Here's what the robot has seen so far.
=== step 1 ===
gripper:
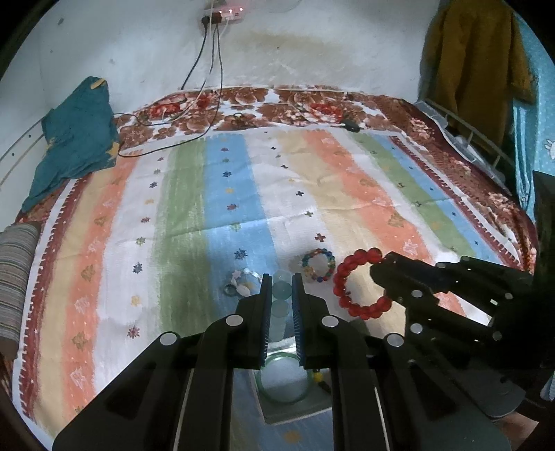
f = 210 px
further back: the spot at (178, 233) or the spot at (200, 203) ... the spot at (200, 203)
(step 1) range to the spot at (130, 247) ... 32.2 centimetres
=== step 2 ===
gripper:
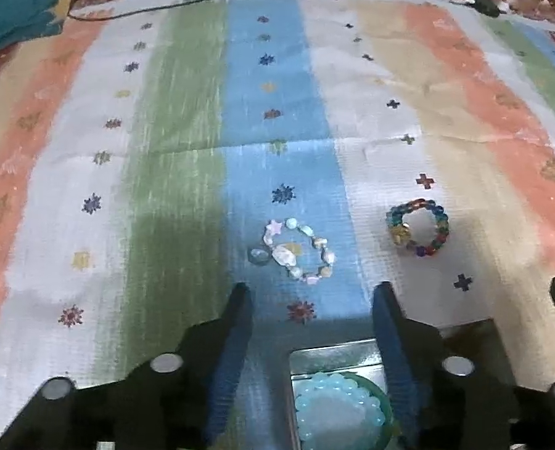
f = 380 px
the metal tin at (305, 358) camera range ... 21.6 centimetres
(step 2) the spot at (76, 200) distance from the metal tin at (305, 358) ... 26.5 centimetres
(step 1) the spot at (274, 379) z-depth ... 21.8 centimetres
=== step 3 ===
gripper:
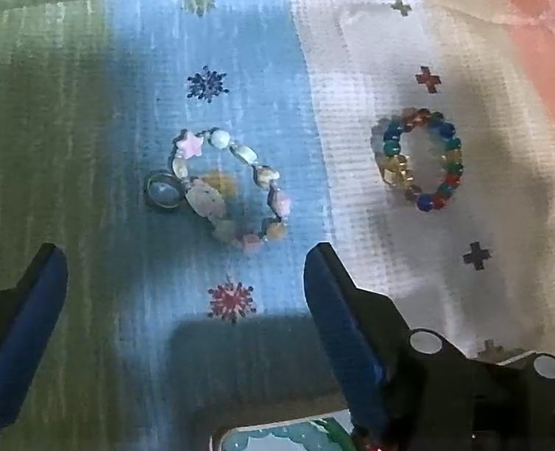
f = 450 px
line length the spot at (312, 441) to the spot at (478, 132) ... 20.7 centimetres
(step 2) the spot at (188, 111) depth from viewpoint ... 41.4 centimetres
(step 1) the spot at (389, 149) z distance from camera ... 67.6 centimetres
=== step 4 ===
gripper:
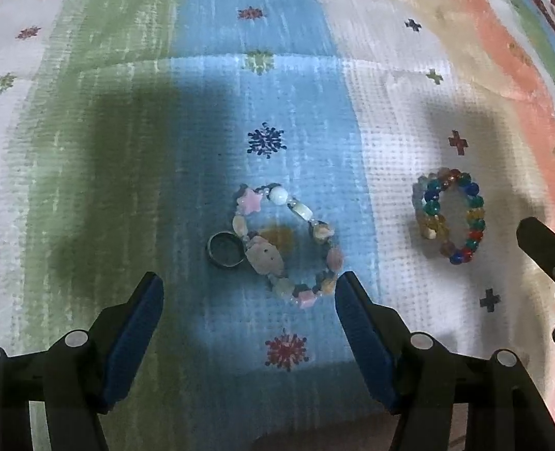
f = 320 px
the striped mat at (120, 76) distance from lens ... 16.9 centimetres
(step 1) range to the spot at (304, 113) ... 75.6 centimetres
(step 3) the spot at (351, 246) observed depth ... 23.1 centimetres
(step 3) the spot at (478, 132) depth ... 27.2 centimetres
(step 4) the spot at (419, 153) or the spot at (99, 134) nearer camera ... the spot at (99, 134)
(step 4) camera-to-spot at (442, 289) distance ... 17.5 centimetres
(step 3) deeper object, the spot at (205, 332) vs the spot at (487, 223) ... the spot at (487, 223)
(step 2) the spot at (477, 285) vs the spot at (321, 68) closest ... the spot at (477, 285)
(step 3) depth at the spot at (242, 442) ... 18.6 centimetres
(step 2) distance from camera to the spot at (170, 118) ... 40.5 centimetres
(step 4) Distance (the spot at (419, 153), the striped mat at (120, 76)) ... 20.3 centimetres
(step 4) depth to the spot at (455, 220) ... 18.6 centimetres
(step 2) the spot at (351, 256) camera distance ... 31.5 centimetres
